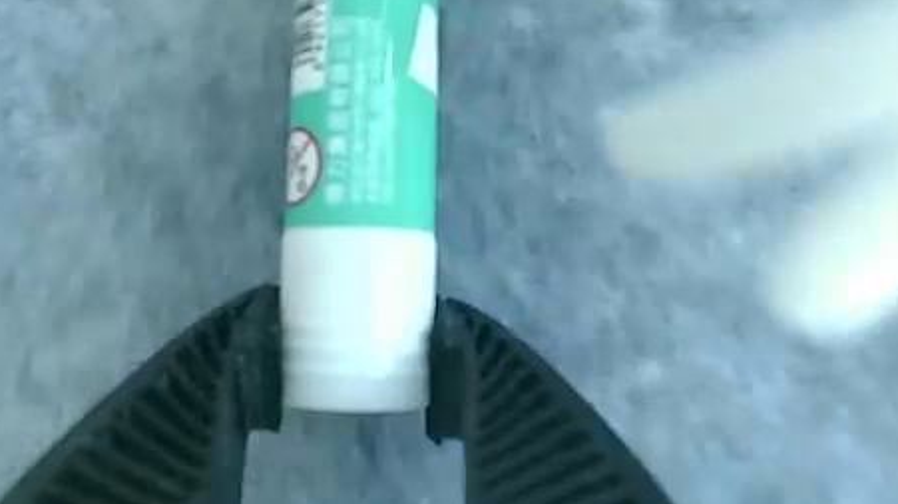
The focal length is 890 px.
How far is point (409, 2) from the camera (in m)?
0.116
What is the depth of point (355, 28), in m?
0.114
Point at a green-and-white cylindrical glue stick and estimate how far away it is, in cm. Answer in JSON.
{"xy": [367, 68], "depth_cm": 11.3}
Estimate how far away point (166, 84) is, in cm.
14.0
